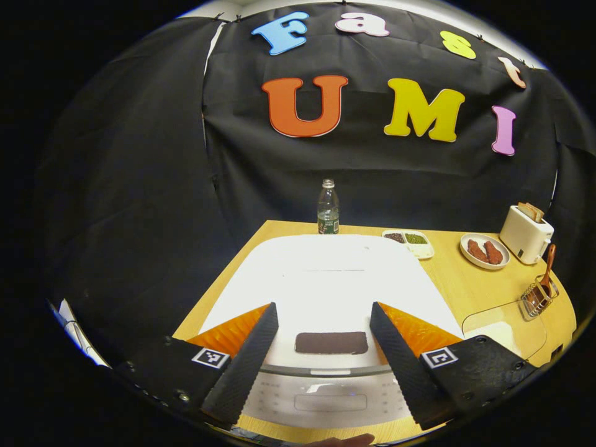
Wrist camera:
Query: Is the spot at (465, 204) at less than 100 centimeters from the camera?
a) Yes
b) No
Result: a
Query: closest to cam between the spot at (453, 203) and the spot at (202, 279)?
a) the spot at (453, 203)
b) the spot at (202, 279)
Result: a
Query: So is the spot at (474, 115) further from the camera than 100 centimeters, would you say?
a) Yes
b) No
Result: b
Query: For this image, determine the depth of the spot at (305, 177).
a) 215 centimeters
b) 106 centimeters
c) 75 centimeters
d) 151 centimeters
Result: c
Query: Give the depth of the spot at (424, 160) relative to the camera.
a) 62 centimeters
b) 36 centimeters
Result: a
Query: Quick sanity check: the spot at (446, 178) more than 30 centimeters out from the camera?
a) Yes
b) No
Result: a
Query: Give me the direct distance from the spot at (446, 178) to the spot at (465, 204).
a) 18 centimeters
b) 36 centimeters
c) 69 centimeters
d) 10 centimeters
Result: a
